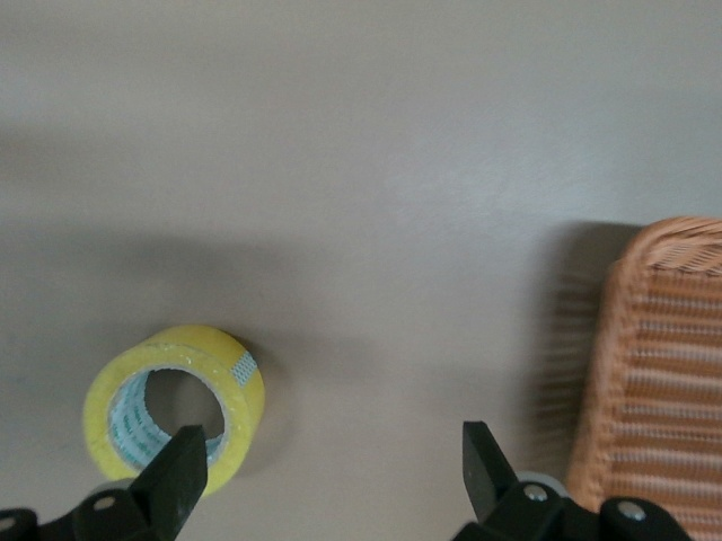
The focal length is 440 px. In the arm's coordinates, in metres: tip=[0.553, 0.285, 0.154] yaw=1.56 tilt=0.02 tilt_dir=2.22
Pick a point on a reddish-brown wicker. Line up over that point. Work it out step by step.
Reddish-brown wicker: at (648, 442)
Where the gripper would land: (343, 332)
Gap right in the image ≈ 0.230 m
Gap up in the image ≈ -0.089 m
Image right, in the arm's axes = (cos(yaw), sin(yaw)) = (cos(1.56), sin(1.56)) = (0.011, 1.000)
Image up, in the arm's axes = (-sin(yaw), cos(yaw)) = (-1.000, 0.011)
Move = gap right × image right + gap up × image up = 0.230 × (0.011, 1.000) + (-0.089) × (-1.000, 0.011) = (0.092, 0.229) m
Target = tip + move = (0.553, 0.285) + (0.092, 0.229) = (0.645, 0.514) m
Distance to move = √(0.092² + 0.229²) = 0.247 m
Lined up before the move (within 0.02 m)? 0.247 ≥ 0.02, so no
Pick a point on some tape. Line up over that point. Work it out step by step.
Tape: at (124, 438)
Where the gripper would land: (343, 332)
Gap right in the image ≈ -0.139 m
Gap up in the image ≈ -0.057 m
Image right, in the arm's axes = (cos(yaw), sin(yaw)) = (cos(1.56), sin(1.56)) = (0.011, 1.000)
Image up, in the arm's axes = (-sin(yaw), cos(yaw)) = (-1.000, 0.011)
Move = gap right × image right + gap up × image up = -0.139 × (0.011, 1.000) + (-0.057) × (-1.000, 0.011) = (0.055, -0.140) m
Target = tip + move = (0.553, 0.285) + (0.055, -0.140) = (0.608, 0.145) m
Distance to move = √(0.055² + (-0.140)²) = 0.150 m
Lined up before the move (within 0.02 m)? 0.150 ≥ 0.02, so no
